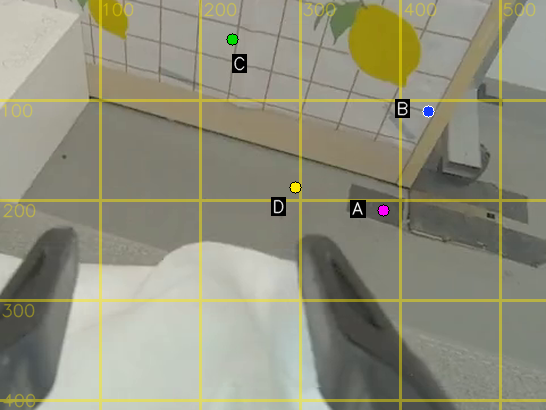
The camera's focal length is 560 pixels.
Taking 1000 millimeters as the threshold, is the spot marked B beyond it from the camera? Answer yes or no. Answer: No
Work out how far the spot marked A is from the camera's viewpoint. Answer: 764 millimeters
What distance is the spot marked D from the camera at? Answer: 767 millimeters
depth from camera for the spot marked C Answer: 674 millimeters
